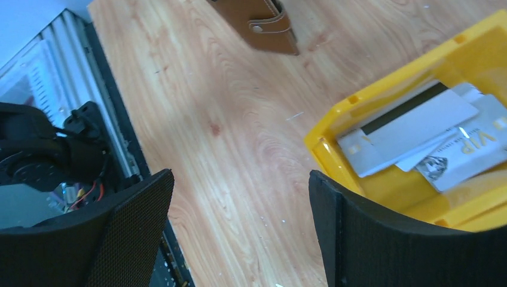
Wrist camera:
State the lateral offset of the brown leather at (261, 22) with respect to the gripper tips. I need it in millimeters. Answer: right by 15
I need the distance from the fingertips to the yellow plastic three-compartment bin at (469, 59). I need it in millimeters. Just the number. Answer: 224
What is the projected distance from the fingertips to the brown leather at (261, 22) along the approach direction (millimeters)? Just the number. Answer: 156
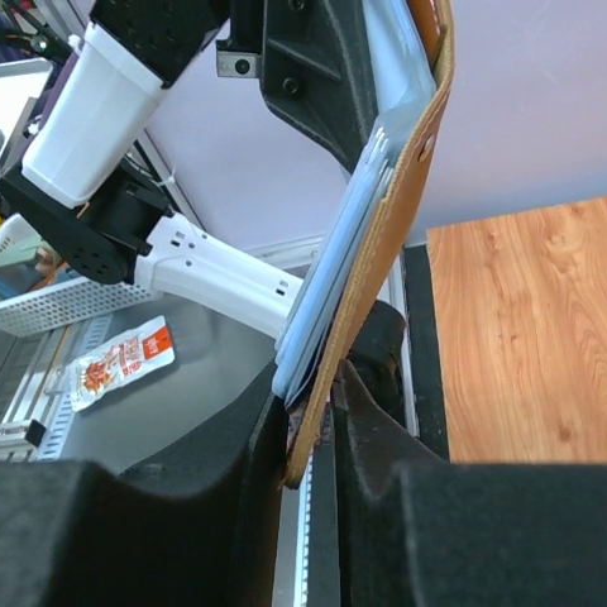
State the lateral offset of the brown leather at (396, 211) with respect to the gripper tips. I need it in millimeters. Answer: right by 19
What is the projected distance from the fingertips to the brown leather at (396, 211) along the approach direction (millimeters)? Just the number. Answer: 8
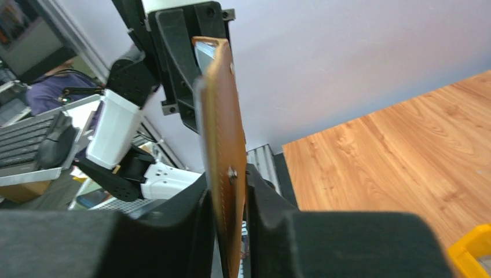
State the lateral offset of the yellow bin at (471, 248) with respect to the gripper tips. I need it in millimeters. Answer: right by 339
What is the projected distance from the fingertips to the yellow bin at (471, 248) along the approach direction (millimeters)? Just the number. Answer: 30
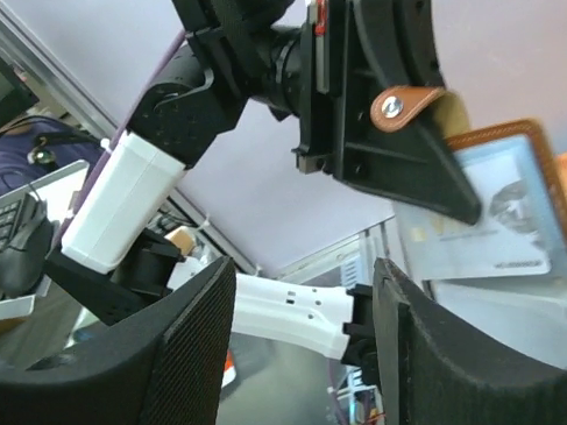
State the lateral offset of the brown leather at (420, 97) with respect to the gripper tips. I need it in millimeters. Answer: right by 51
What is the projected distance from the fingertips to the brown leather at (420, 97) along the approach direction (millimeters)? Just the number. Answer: 110
